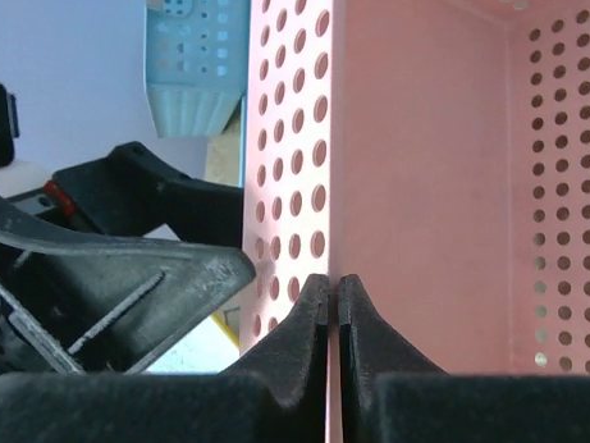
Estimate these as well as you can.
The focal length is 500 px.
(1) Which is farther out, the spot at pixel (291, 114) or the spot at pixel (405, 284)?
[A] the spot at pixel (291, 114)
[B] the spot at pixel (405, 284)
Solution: [B]
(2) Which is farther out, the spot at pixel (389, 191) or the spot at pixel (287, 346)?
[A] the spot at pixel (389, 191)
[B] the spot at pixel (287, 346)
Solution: [A]
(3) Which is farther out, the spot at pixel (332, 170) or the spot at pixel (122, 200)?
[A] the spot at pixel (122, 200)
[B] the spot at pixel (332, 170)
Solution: [A]
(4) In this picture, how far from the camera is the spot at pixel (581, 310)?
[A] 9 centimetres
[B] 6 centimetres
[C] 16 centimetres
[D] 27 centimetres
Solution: [D]
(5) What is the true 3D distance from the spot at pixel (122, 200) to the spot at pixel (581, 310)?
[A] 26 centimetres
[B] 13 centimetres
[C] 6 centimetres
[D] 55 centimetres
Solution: [A]
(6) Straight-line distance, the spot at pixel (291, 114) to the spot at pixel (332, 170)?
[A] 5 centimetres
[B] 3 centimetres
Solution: [B]
